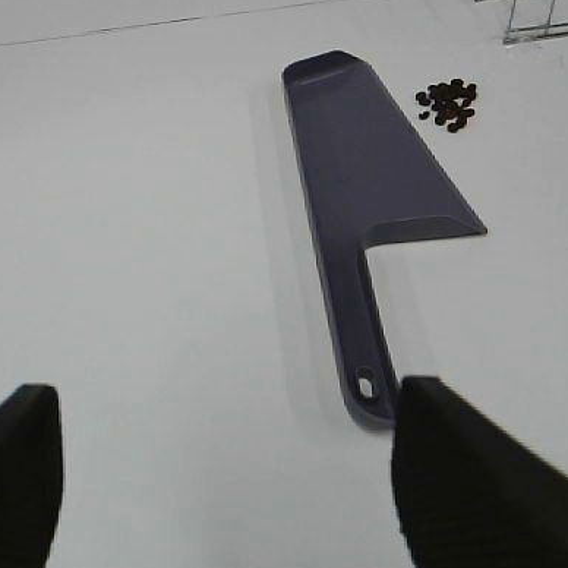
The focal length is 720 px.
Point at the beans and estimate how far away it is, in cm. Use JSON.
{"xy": [450, 101], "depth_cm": 57.2}
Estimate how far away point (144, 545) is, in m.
0.356
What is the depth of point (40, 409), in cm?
10.6
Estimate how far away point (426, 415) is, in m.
0.104
